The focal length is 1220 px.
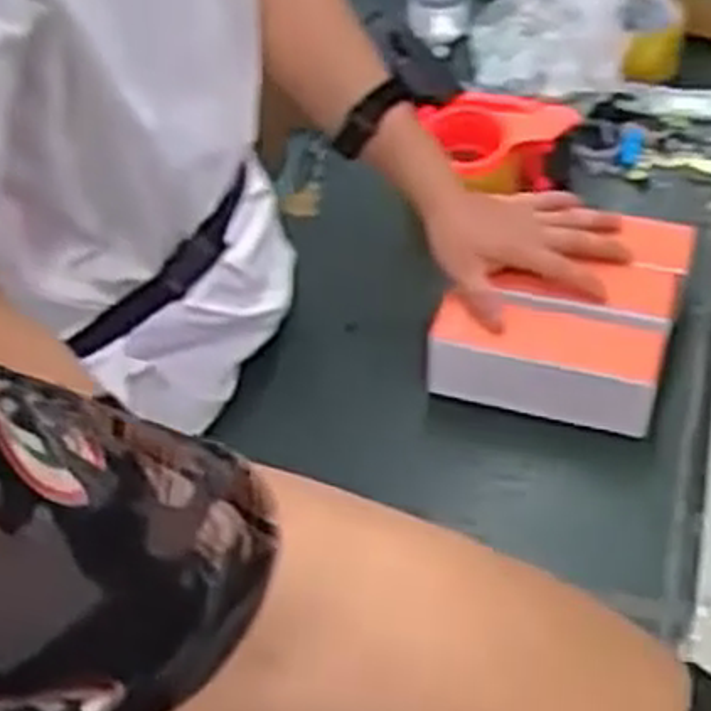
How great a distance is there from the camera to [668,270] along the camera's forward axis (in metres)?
0.98

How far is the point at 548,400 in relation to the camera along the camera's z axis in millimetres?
950

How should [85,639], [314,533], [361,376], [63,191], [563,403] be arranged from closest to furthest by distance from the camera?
[85,639]
[314,533]
[63,191]
[563,403]
[361,376]

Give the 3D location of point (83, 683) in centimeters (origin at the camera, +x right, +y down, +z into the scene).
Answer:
(-7.1, 8.6, 32.2)

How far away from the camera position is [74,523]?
0.32 metres

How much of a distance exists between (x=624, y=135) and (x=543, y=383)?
0.36 metres

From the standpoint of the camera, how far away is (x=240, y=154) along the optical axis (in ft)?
3.03

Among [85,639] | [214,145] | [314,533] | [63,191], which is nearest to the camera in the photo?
[85,639]

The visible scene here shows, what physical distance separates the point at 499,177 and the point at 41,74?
0.50m

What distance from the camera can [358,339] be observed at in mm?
1069

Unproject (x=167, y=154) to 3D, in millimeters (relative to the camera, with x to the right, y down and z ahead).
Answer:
(-113, -121, 771)

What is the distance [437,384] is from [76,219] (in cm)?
33.1

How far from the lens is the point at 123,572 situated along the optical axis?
323 millimetres

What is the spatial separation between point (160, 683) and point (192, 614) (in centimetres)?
2.2

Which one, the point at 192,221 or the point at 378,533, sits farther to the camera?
the point at 192,221

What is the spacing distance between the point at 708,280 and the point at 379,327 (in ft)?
0.94

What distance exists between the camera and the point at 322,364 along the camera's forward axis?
108.1 cm

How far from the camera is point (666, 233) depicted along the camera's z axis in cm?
99.8

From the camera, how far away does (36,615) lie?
31.0cm

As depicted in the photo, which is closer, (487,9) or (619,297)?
(619,297)

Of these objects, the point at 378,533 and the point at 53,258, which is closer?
the point at 378,533

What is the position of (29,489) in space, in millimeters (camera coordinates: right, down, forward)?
(-81, 34, 314)

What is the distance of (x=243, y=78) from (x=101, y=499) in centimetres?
61.7
